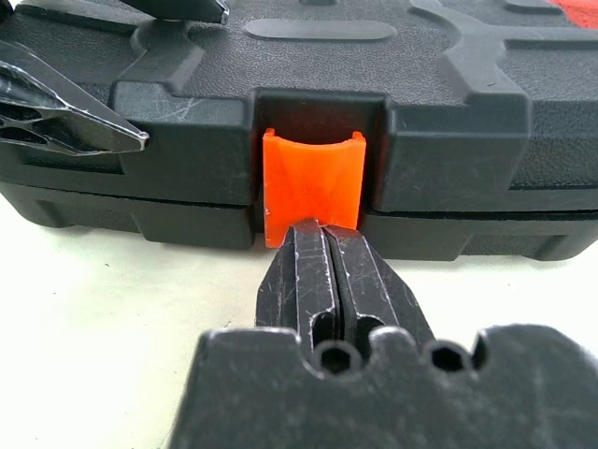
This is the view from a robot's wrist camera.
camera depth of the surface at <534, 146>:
10cm
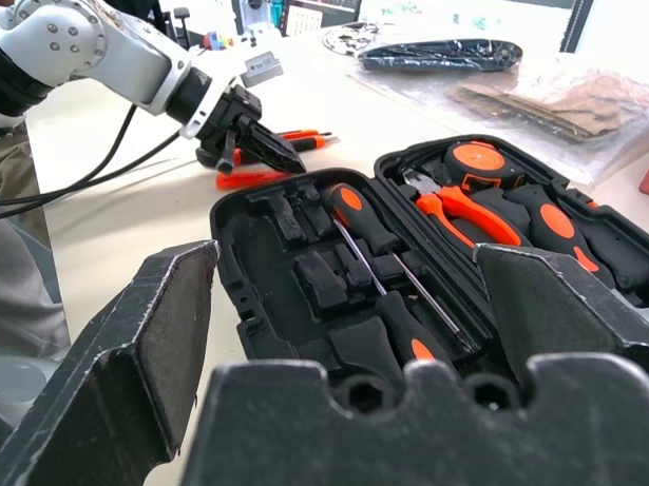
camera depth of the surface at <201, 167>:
44cm
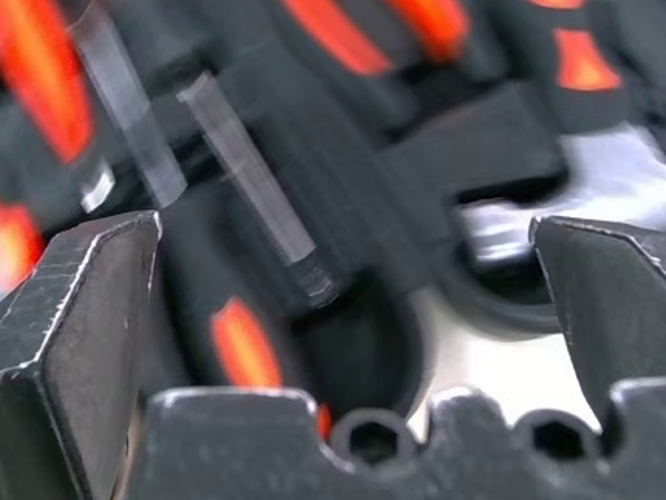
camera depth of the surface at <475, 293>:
16cm
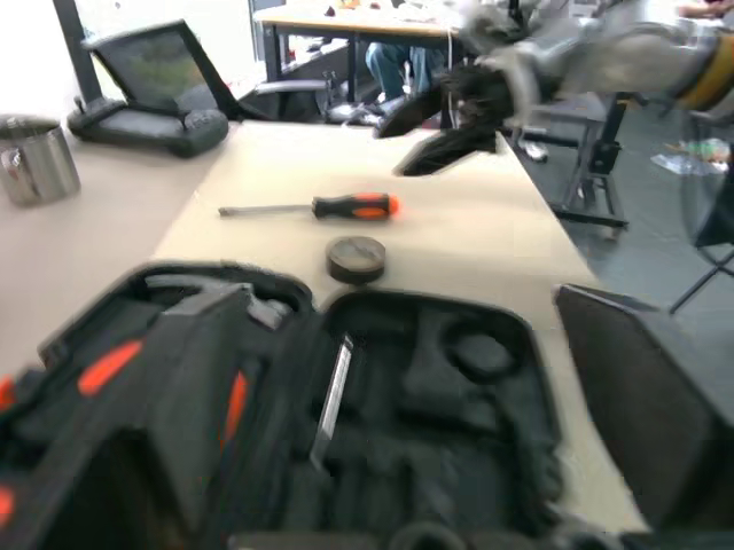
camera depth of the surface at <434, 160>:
36cm
